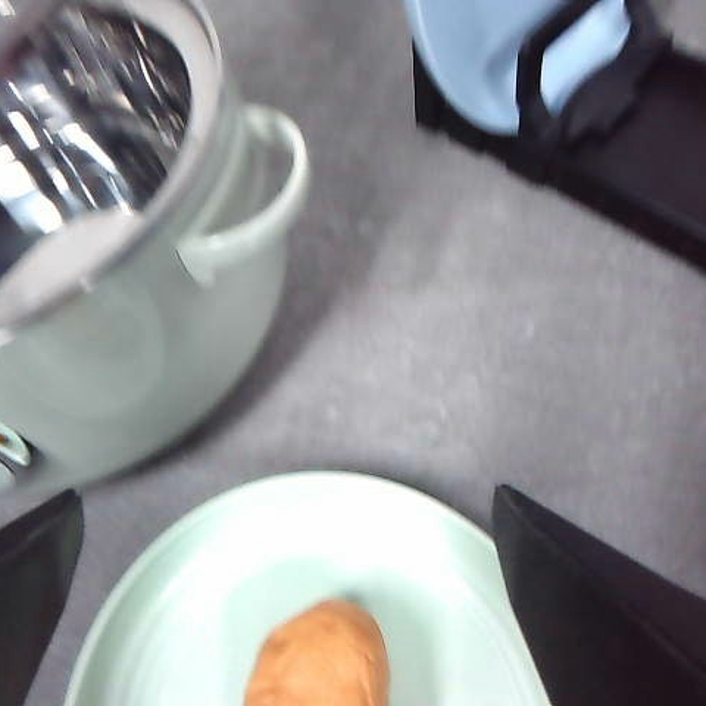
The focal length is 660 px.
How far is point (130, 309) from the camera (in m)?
0.243
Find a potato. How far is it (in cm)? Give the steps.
Position in the image: (318, 669)
Edge pixels: (259, 652), (386, 652)
Span in the image = 386 - 259 = 127 px
Real span ~ 4.5 cm
Distance from the camera = focal length * real span / span in the image = 660 * 4.5 / 127 = 23.4 cm
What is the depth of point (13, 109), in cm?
36.6
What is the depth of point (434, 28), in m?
0.314
